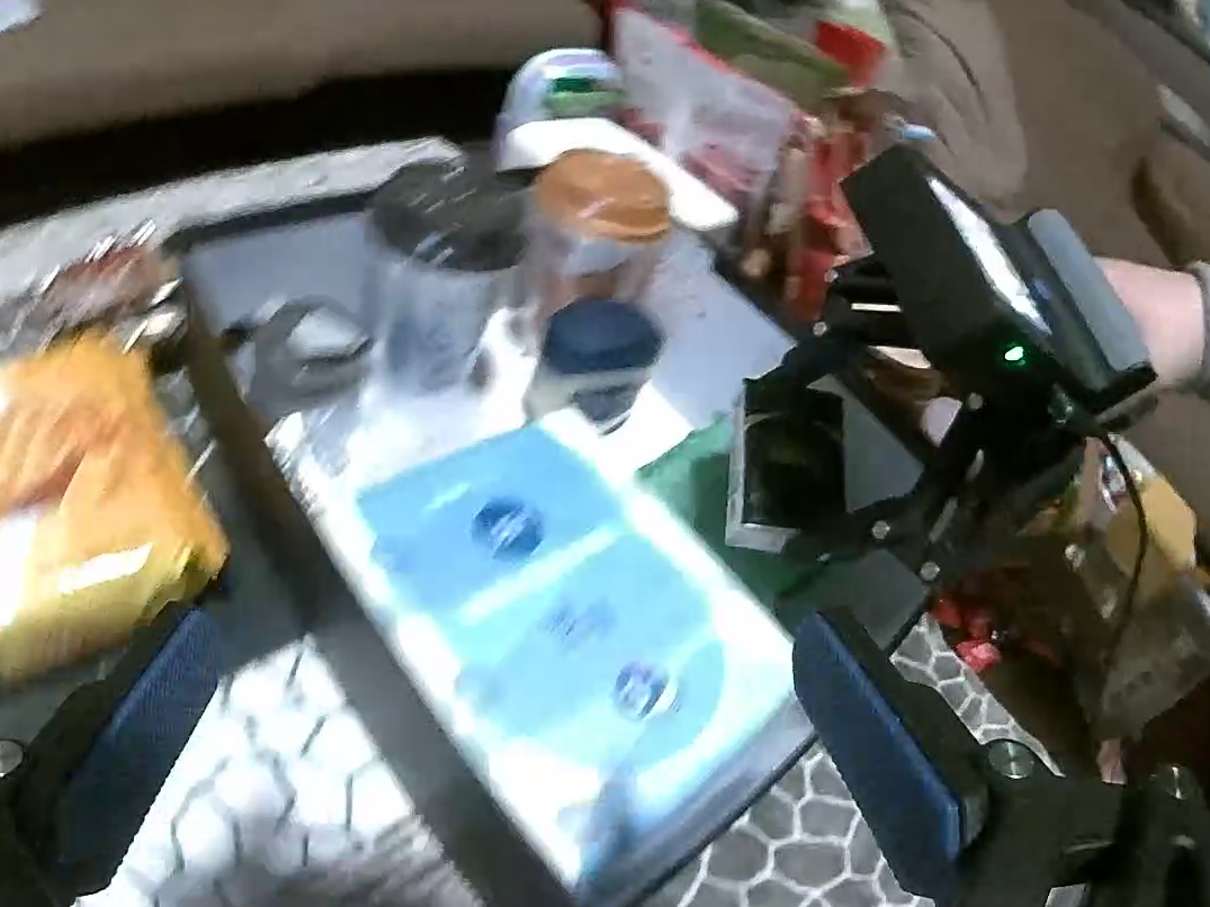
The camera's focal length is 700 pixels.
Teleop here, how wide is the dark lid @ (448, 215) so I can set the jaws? about 7.3 cm
